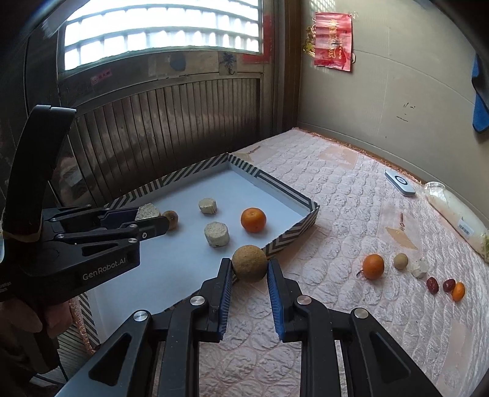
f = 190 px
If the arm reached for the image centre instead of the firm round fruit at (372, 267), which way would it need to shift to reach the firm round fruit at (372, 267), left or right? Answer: Right
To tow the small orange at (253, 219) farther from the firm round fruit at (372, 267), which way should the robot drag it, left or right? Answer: Left
